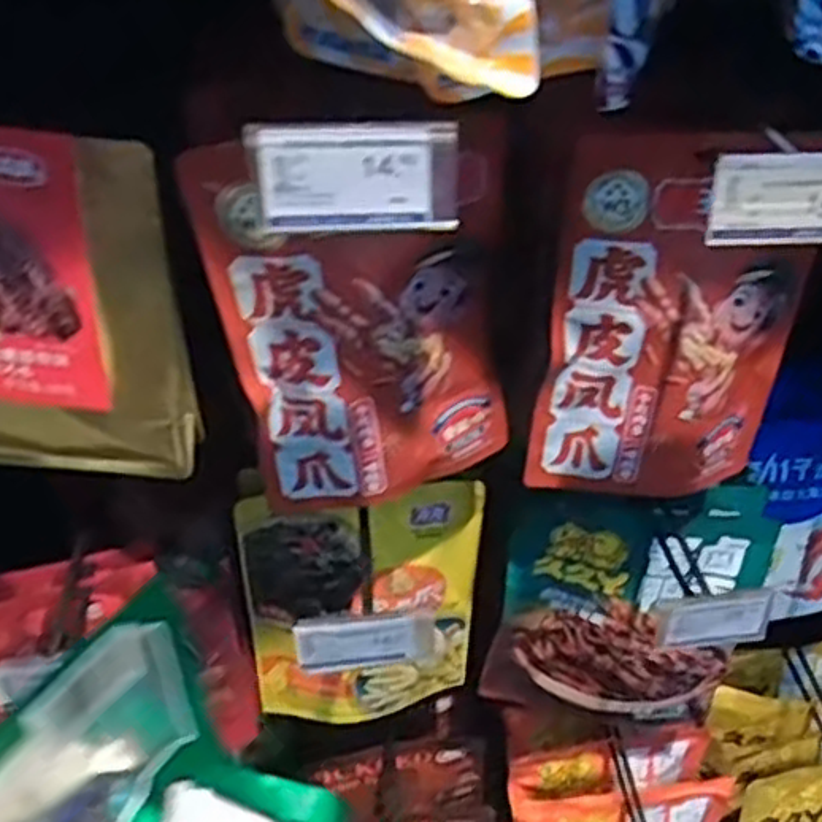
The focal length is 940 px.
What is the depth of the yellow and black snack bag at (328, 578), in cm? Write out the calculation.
Opposite edges: (238, 552), (479, 552)
Real span ≈ 19.2 cm
Span in pixels = 479 - 238 = 241 px
Distance = focal length × real span / span in pixels = 940 × 19.2 / 241 = 74.9 cm
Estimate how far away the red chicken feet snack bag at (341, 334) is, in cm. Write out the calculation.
Opposite edges: (466, 118), (466, 469)
Real span ≈ 20.1 cm
Span in pixels = 469 - 118 = 351 px
Distance = focal length × real span / span in pixels = 940 × 20.1 / 351 = 53.8 cm
